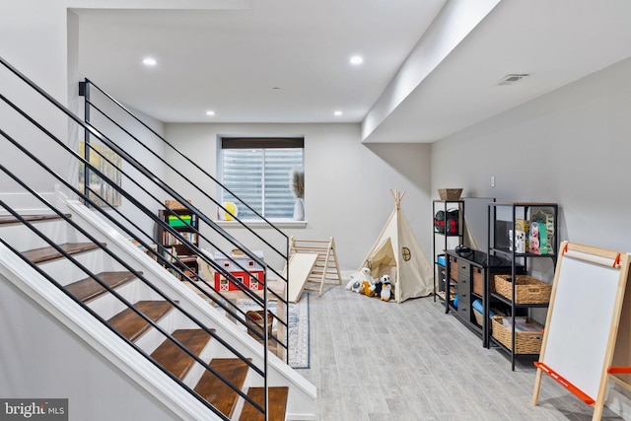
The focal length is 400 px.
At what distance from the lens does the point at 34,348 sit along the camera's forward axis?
1.48m

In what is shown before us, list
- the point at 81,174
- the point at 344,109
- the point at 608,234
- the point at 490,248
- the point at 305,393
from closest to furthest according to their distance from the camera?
1. the point at 305,393
2. the point at 608,234
3. the point at 490,248
4. the point at 81,174
5. the point at 344,109

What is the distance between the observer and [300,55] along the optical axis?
340cm

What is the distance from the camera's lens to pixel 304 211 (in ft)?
21.9

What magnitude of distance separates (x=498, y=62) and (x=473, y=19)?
0.64 meters

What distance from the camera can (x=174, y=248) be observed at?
5.85 m

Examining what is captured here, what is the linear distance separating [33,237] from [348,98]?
143 inches

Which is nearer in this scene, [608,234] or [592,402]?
[592,402]

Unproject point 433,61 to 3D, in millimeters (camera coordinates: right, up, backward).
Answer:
(791, 999, -2689)

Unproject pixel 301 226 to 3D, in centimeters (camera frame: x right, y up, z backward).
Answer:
(-24, -26, -659)

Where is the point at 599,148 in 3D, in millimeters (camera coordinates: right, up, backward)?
(1951, 426, -2750)

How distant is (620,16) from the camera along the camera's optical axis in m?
1.88

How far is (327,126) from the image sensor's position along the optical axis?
6570 millimetres

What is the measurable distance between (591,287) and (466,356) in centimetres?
126

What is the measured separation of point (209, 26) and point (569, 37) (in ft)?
7.39

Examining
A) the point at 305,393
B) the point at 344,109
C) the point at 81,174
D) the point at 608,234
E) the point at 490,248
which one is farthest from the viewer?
the point at 344,109

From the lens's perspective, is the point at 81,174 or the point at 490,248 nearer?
the point at 490,248

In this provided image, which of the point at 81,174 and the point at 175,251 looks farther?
the point at 175,251

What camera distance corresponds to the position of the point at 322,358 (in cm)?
335

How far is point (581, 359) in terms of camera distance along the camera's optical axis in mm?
2428

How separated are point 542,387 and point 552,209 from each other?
140cm

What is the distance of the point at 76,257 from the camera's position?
220 centimetres

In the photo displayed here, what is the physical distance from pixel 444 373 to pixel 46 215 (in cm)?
295
